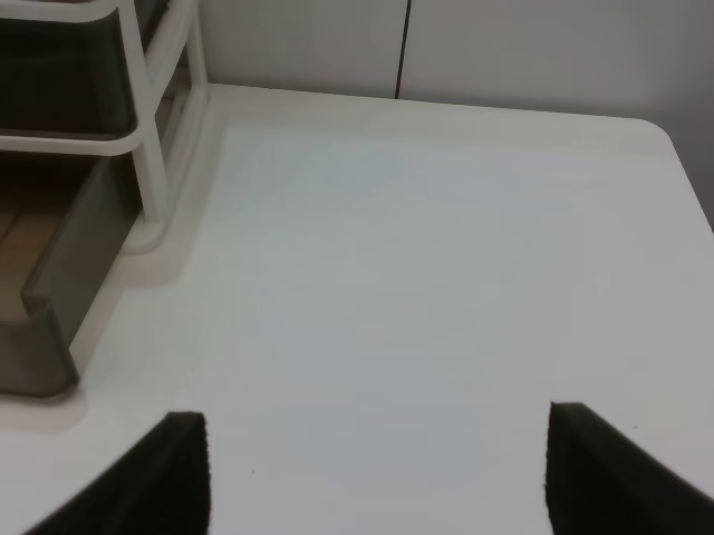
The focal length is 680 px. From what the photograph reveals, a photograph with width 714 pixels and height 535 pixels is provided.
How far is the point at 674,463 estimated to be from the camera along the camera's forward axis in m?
0.09

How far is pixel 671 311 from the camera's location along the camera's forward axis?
501 millimetres

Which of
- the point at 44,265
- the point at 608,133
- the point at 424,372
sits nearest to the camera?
the point at 44,265

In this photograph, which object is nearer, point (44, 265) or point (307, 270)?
point (44, 265)

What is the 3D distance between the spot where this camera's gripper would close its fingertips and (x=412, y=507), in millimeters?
280

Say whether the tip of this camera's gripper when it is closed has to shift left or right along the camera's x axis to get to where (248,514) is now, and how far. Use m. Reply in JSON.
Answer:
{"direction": "left", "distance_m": 0.062}

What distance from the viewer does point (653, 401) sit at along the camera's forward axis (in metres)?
0.44

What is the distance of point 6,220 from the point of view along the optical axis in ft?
1.62

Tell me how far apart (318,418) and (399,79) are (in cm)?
38.2

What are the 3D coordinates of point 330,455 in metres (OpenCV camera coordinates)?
(-0.017, 0.109, 0.397)

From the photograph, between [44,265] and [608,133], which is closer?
[44,265]

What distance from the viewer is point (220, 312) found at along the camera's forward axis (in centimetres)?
46.2

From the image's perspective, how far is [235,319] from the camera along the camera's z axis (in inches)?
18.09

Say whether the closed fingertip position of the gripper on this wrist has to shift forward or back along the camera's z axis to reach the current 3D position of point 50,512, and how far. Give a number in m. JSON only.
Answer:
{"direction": "back", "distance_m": 0.035}

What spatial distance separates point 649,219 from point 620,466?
0.51m

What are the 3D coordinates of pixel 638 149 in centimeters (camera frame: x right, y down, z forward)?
(26.0, -11.1, 63.8)

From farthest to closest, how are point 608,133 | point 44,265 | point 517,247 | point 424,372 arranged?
point 608,133 > point 517,247 > point 424,372 > point 44,265

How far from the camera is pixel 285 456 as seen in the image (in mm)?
394

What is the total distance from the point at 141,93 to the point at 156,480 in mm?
369

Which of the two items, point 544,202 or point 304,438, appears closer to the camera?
point 304,438

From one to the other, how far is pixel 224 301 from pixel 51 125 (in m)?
0.15

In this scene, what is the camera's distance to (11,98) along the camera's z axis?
40.9 cm

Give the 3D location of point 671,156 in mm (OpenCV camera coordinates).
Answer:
(288, -104, 635)

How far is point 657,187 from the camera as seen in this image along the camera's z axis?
0.60m

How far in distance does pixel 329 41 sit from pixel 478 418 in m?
0.39

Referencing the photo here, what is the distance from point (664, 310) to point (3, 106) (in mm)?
463

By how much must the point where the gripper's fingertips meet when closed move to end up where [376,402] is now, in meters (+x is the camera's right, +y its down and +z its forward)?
(0.008, 0.054, 0.304)
